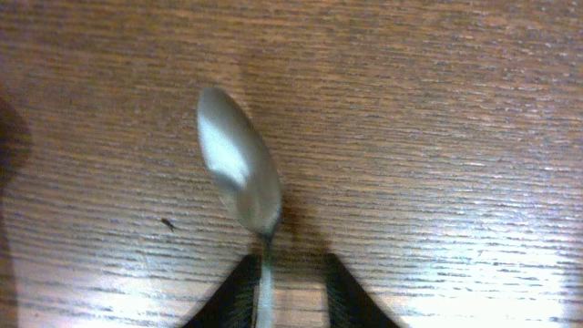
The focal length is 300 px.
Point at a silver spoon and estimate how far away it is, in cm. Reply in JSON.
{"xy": [235, 153], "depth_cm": 7.9}
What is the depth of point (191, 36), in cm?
8.5
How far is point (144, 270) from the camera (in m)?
0.10
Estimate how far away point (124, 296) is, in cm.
10.1
